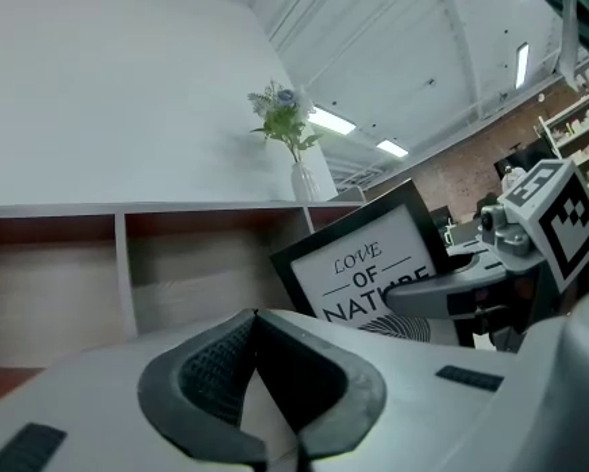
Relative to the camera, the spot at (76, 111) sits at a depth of 20 centimetres.
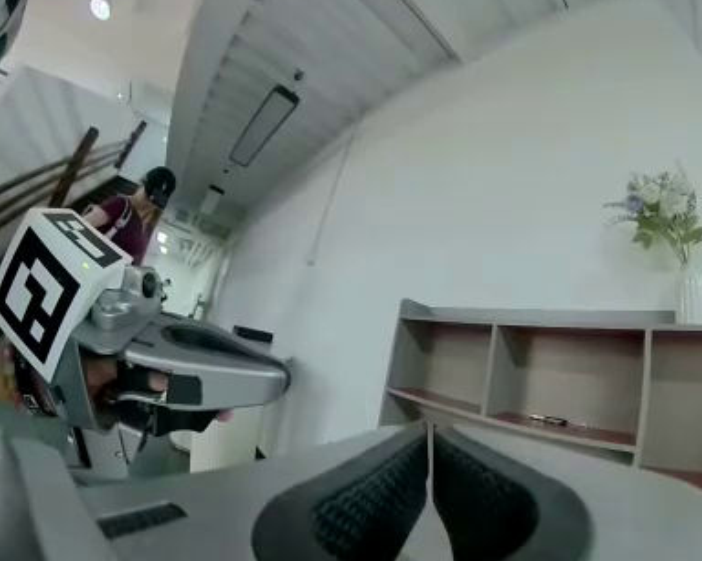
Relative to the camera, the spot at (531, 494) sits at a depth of 5 centimetres.
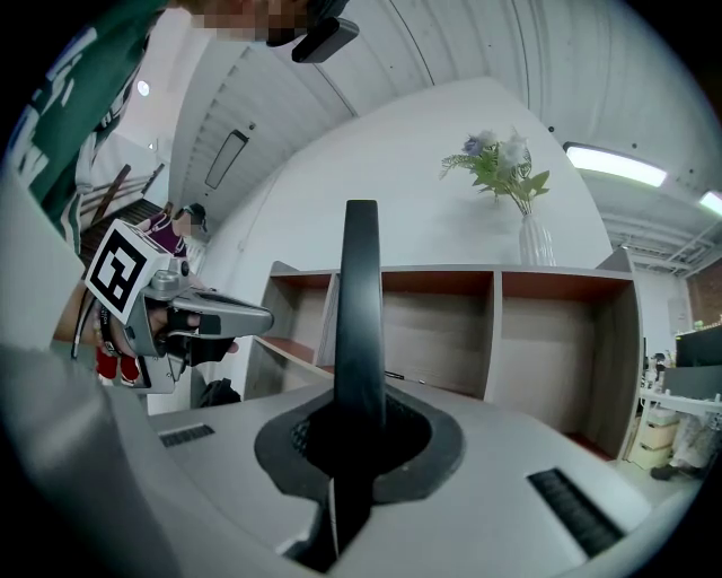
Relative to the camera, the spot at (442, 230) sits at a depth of 38 centimetres.
